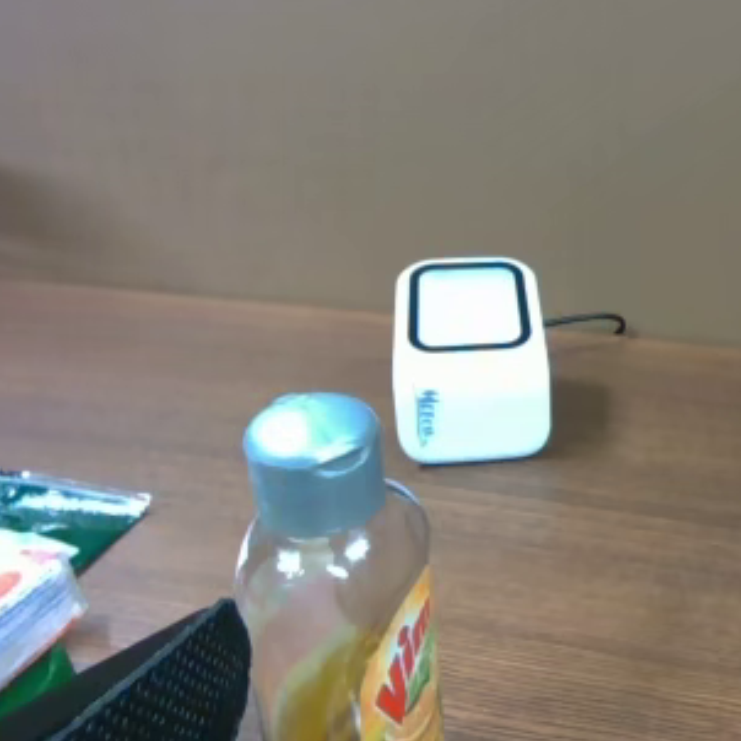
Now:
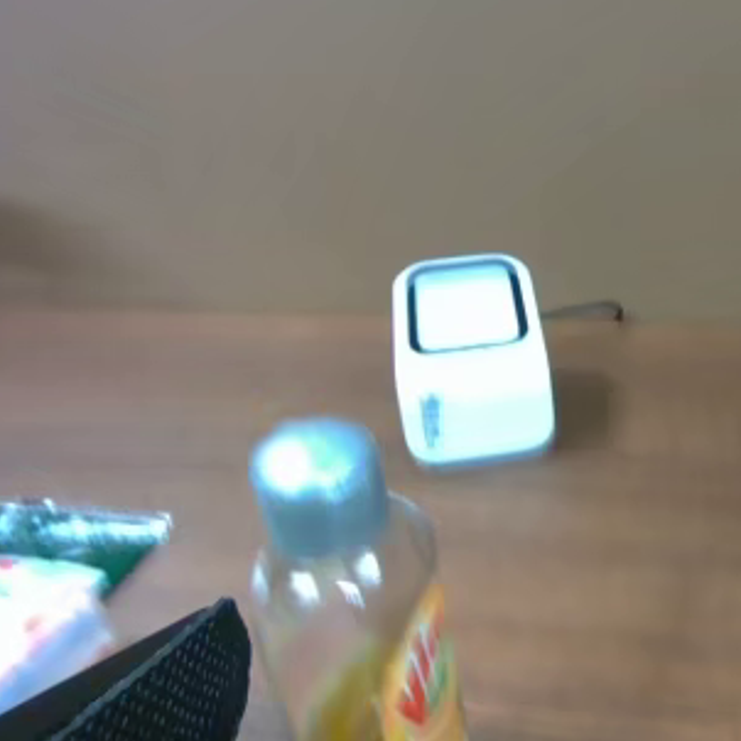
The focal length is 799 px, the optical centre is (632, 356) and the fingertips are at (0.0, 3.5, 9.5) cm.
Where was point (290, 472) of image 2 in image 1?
[288, 445]
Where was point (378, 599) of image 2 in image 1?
[365, 586]
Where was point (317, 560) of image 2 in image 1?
[307, 541]
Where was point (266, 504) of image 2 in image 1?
[258, 478]
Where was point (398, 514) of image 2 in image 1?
[394, 499]
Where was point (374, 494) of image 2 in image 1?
[372, 474]
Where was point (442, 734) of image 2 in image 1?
[421, 735]
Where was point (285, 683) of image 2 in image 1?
[261, 667]
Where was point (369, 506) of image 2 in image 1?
[366, 487]
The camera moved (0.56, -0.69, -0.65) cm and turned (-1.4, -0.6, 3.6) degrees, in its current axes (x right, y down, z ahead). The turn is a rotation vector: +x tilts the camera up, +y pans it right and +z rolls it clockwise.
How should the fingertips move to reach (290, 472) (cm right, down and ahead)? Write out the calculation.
Match in image 1: (288, 445)
Lens distortion: small
With the camera's turn undone = (288, 445) rotated by (1.4, 0.6, -3.6) degrees = (304, 446)
Disparity in y = 446 − 472 = -26 px
Pixels from centre = 446 − 356 = 90 px
Depth = (focal length × move down − pixels from centre × move ahead) ÷ disparity = (799 × (-0.69) − 90 × (-0.65)) ÷ (-26) = (-551.31 − (-58.5)) ÷ (-26) = -492.81 ÷ (-26) = 19.0 cm
Right of the camera = (x − centre x) × depth ÷ focal length = (290 − 632) × 19.0 ÷ 799 = -8.1 cm
Down from the camera = (y − centre y) × depth ÷ focal length = (472 − 356) × 19.0 ÷ 799 = 2.8 cm
Offset = (right, down, depth) − fingertips = (-8.1, 2.8, 19.0) − (0.0, 3.5, 9.5) = (-8.1, -0.7, 9.5) cm
Would closing now pinch that exact spot? no
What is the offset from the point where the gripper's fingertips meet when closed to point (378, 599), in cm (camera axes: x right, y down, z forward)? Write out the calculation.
Match in image 1: (365, 586)
Lens distortion: small
With the camera's turn undone = (365, 586) rotated by (1.4, 0.6, -3.6) degrees = (390, 580)
Disparity in y = 580 − 599 = -19 px
Pixels from centre = 580 − 356 = 224 px
Depth = (focal length × move down − pixels from centre × move ahead) ÷ disparity = (799 × (-0.69) − 224 × (-0.65)) ÷ (-19) = (-551.31 − (-145.6)) ÷ (-19) = -405.71 ÷ (-19) = 21.4 cm
Right of the camera = (x − centre x) × depth ÷ focal length = (378 − 632) × 21.4 ÷ 799 = -6.8 cm
Down from the camera = (y − centre y) × depth ÷ focal length = (599 − 356) × 21.4 ÷ 799 = 6.5 cm
Offset = (right, down, depth) − fingertips = (-6.8, 6.5, 21.4) − (0.0, 3.5, 9.5) = (-6.8, 3.0, 11.9) cm
Would closing now pinch that exact spot? no
